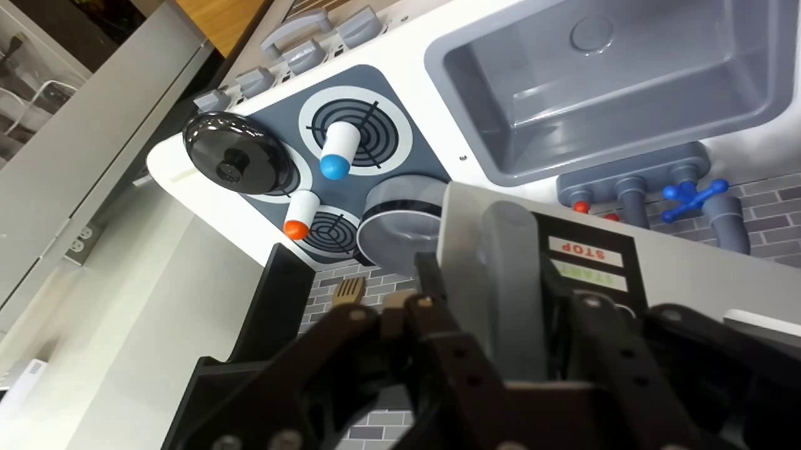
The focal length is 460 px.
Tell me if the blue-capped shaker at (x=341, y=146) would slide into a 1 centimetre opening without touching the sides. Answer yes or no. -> no
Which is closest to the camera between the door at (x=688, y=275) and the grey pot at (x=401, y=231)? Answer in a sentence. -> Between the door at (x=688, y=275) and the grey pot at (x=401, y=231), the lens is nearest to the door.
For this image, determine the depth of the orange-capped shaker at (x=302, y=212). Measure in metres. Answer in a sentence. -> The z-distance from the camera to the orange-capped shaker at (x=302, y=212) is 0.544 metres.
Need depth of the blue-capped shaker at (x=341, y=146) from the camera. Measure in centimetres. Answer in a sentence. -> The range from the camera to the blue-capped shaker at (x=341, y=146) is 45.0 centimetres.
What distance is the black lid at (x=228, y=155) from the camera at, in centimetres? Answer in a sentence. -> The distance between the lens and the black lid at (x=228, y=155) is 50.5 centimetres.
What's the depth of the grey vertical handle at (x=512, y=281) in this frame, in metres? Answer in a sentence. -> The grey vertical handle at (x=512, y=281) sits 0.153 metres from the camera.
